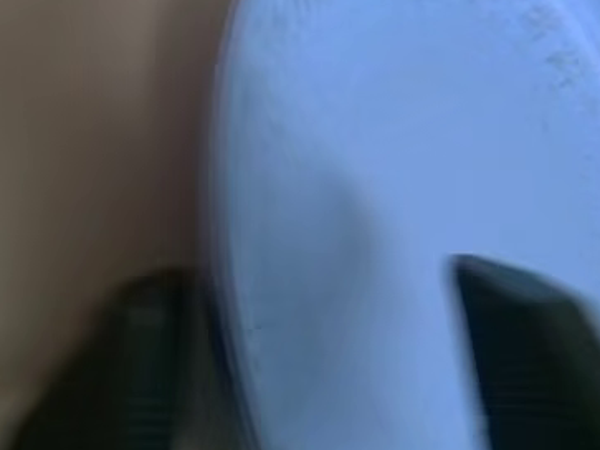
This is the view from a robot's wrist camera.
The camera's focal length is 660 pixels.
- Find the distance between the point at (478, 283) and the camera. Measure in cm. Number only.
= 9.4
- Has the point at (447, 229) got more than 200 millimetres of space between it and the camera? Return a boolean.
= false
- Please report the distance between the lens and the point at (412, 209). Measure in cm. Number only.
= 14.7
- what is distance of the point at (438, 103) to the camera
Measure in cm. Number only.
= 16.4
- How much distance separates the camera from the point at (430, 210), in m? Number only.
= 0.152
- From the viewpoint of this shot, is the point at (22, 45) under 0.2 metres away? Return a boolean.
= true
